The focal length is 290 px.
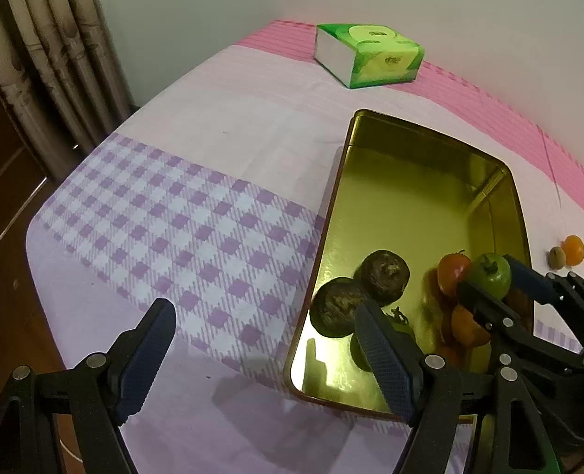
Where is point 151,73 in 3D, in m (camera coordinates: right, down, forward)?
(-0.448, -0.534, 0.734)

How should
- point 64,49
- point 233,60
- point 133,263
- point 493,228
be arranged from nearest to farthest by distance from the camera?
point 133,263
point 493,228
point 233,60
point 64,49

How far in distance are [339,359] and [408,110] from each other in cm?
30.0

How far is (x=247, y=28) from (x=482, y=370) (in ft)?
2.285

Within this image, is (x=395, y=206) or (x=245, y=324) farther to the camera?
(x=395, y=206)

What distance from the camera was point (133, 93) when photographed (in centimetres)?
85.8

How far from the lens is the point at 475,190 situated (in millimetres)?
258

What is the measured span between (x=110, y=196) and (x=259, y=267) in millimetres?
159

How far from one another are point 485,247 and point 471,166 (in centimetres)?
8.1

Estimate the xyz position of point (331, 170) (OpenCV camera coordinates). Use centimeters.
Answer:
(3.7, -6.0, 25.5)

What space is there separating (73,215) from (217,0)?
0.562 m

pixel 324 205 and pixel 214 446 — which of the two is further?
pixel 324 205

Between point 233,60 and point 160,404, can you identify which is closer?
point 160,404

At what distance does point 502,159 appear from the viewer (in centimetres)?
29.6

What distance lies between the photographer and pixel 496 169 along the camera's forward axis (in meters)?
0.226

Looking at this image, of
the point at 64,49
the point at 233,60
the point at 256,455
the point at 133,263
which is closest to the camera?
the point at 256,455

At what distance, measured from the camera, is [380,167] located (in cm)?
25.9

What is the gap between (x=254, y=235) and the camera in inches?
8.57

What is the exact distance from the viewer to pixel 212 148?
0.847 feet

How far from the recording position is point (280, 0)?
416 mm

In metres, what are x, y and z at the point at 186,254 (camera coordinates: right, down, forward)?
(-0.080, 0.014, 0.206)

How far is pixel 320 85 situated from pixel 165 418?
1.251 feet

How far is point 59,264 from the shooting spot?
0.625ft
